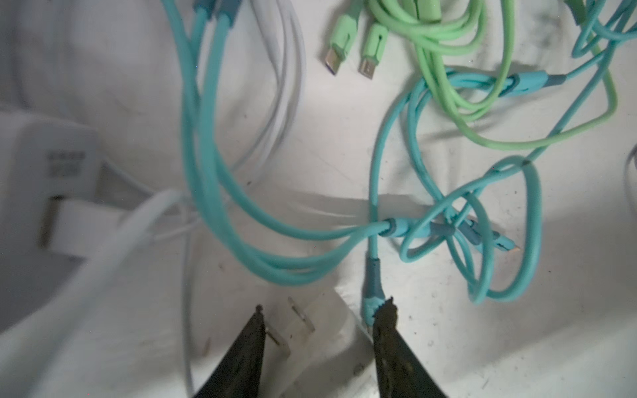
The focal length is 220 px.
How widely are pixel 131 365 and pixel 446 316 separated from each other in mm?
163

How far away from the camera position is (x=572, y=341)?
195 mm

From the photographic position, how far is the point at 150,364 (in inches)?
3.47

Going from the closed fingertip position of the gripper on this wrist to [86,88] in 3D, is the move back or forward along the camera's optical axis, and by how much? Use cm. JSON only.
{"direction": "back", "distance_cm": 2.0}

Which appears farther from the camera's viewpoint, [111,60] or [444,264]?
[444,264]

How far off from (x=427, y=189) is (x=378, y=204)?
0.028 meters

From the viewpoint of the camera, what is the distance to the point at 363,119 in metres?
0.109

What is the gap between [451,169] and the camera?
0.426ft

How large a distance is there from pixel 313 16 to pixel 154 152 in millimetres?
83

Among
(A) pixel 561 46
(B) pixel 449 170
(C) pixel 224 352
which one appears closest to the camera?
(C) pixel 224 352

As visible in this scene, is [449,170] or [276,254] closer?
[276,254]

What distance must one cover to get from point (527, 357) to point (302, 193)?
0.220m

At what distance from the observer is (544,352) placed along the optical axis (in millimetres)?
181

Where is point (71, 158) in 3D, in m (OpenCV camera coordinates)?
(-0.070, -0.010, 0.064)

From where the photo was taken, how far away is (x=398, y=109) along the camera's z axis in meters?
0.112

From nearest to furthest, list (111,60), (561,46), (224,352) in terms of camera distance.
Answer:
1. (111,60)
2. (224,352)
3. (561,46)

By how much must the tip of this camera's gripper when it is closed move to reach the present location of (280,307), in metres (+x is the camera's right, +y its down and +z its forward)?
(-0.016, -0.002, 0.010)

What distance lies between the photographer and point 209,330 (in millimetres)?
94

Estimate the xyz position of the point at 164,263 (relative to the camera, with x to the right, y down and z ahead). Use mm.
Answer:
(-59, 25, 87)

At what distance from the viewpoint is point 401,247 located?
11.2 cm

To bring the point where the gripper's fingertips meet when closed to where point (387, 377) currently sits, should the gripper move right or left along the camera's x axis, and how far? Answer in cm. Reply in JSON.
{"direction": "right", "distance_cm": 2.4}

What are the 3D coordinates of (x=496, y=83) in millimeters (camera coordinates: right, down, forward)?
(95, -55, 117)

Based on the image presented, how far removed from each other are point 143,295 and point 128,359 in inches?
0.94

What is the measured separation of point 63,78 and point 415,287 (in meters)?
0.174

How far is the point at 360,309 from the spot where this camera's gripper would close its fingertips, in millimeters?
35

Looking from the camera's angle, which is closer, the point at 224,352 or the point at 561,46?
the point at 224,352

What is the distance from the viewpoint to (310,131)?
10.1 centimetres
